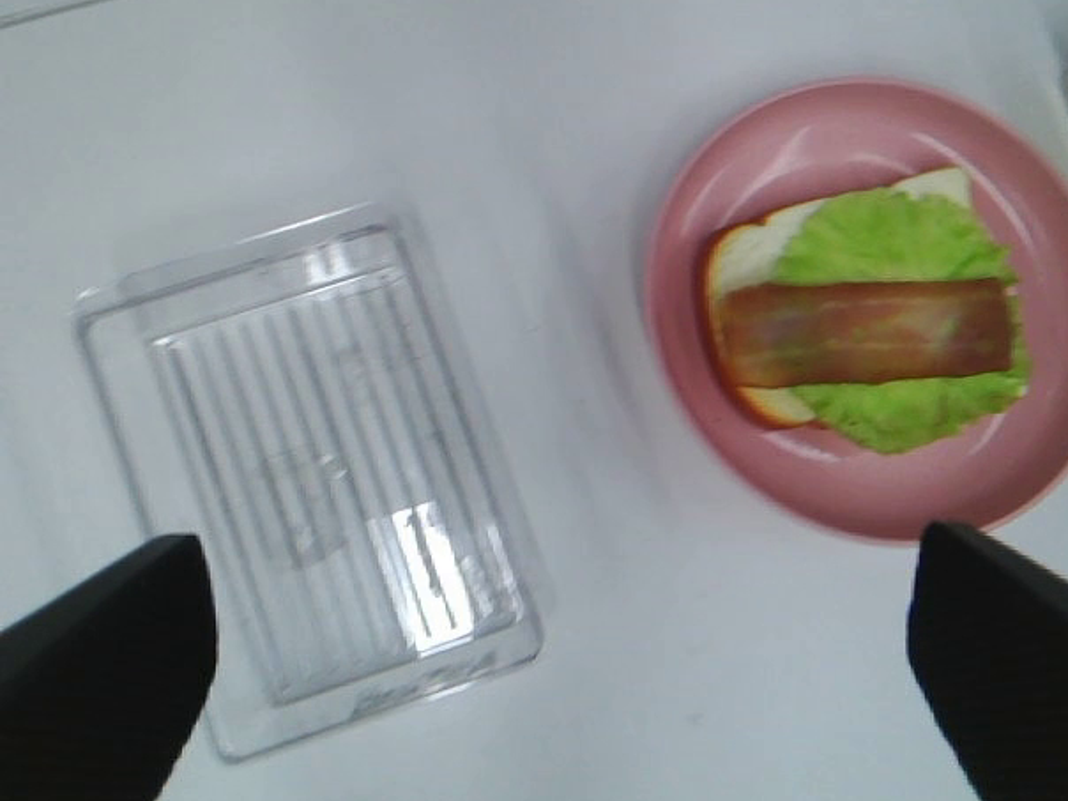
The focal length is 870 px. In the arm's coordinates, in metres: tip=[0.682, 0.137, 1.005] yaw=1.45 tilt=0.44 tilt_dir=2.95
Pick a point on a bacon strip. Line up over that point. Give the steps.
Bacon strip: at (870, 333)
Where the gripper would land: (526, 476)
Offset right in the picture ≈ 0.148 m
Offset up in the picture ≈ 0.066 m
Picture right, in the arm's axes = (cos(yaw), sin(yaw)) = (cos(1.45), sin(1.45)) = (0.121, 0.993)
Picture up, in the arm's axes = (-sin(yaw), cos(yaw)) = (-0.993, 0.121)
Move = offset right × picture right + offset up × picture up = 0.148 × (0.121, 0.993) + 0.066 × (-0.993, 0.121) = (-0.048, 0.155) m
Goal = tip + move = (0.682, 0.137) + (-0.048, 0.155) = (0.634, 0.292) m
Distance to move = √((-0.048)² + 0.155²) = 0.162 m
Lined up to begin with (within 0.02 m)? 0.162 ≥ 0.02, so no
